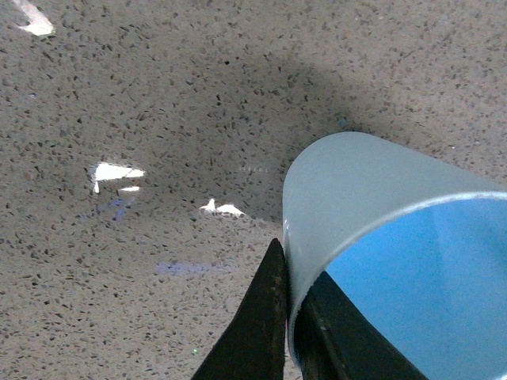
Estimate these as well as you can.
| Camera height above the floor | 6 inches. |
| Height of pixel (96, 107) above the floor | 0 inches. |
